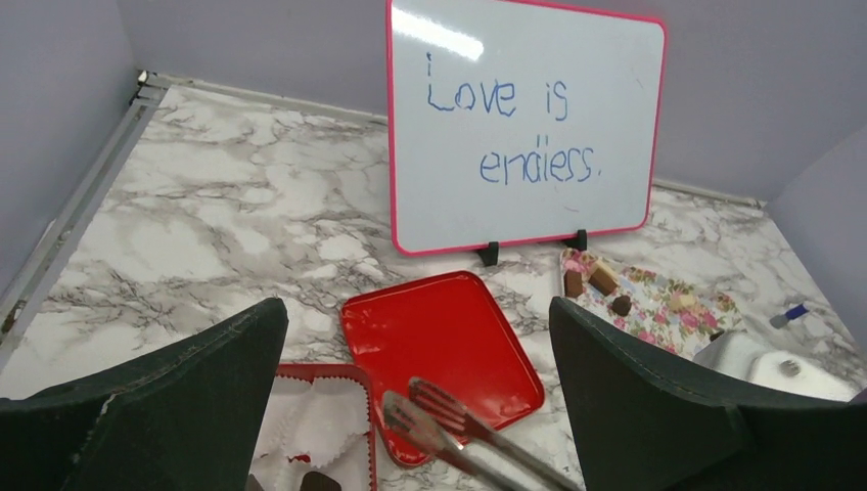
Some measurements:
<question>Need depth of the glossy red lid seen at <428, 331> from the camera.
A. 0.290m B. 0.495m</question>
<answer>B</answer>
